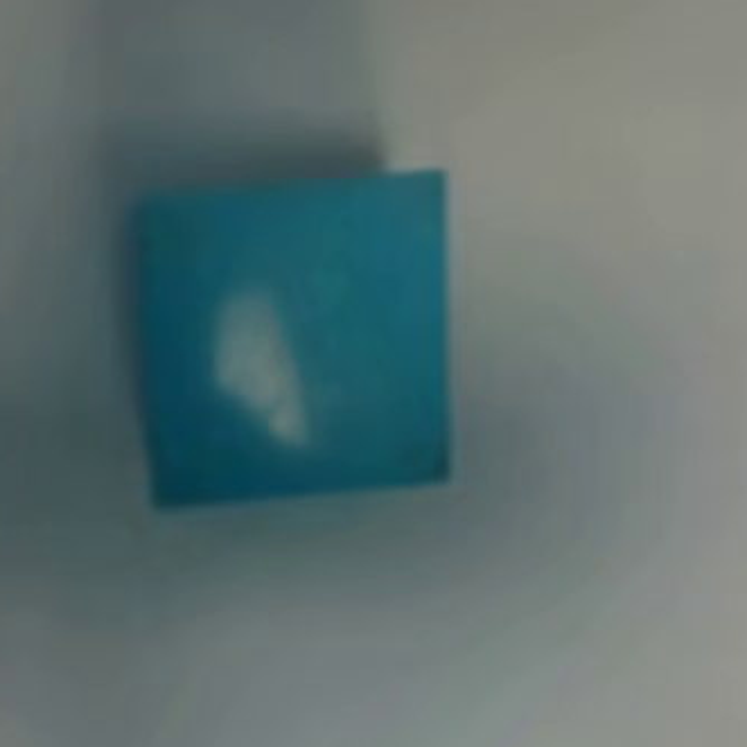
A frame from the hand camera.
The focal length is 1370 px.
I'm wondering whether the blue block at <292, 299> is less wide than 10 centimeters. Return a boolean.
True
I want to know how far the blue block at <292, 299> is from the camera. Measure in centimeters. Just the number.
19.0
